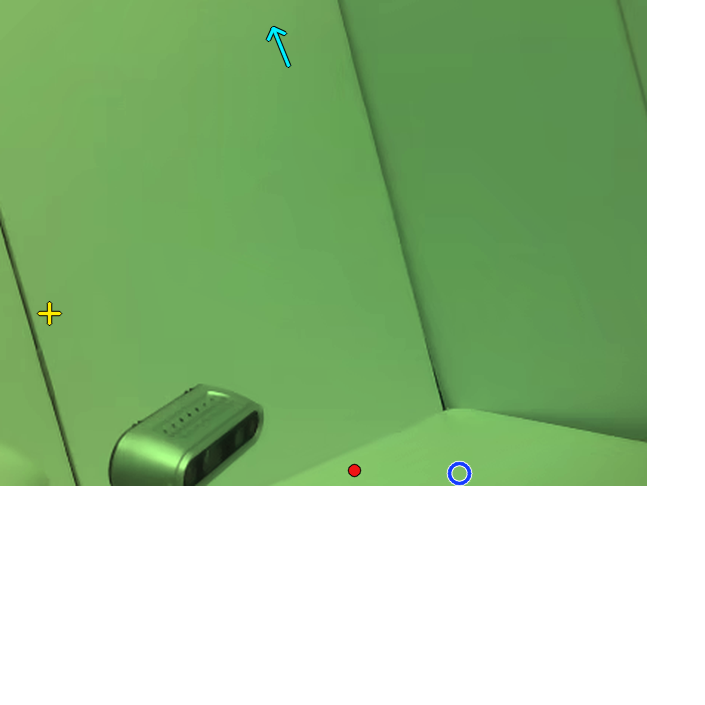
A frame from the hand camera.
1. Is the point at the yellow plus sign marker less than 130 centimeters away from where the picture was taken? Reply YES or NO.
YES
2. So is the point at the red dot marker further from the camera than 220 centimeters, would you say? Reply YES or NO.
NO
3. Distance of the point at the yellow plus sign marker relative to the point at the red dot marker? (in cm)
33.4 centimeters
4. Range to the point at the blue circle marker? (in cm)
81.7 centimeters
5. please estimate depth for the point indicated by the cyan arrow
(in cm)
96.9 centimeters
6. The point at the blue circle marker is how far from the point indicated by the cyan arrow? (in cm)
49.9 centimeters
